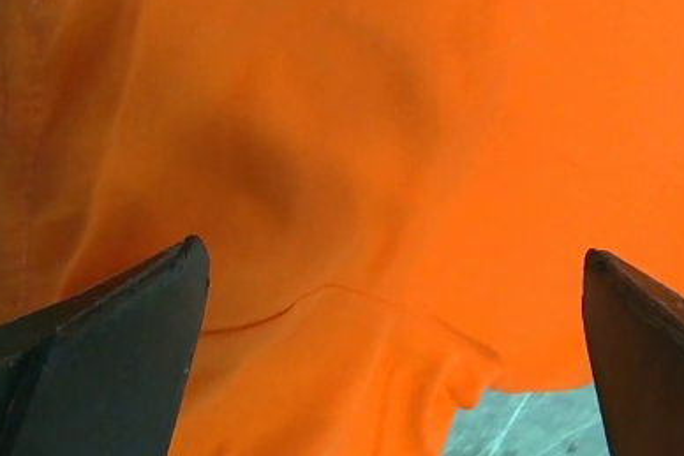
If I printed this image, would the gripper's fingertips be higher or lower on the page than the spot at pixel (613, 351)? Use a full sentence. In the image, the gripper's fingertips appear higher than the spot at pixel (613, 351).
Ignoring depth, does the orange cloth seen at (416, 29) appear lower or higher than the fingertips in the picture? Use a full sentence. In the picture, the orange cloth seen at (416, 29) appears higher than the fingertips.
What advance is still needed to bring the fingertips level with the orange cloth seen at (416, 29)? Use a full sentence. In the pointing direction, the distance still to close between the jaws and the orange cloth seen at (416, 29) is 10 centimetres.
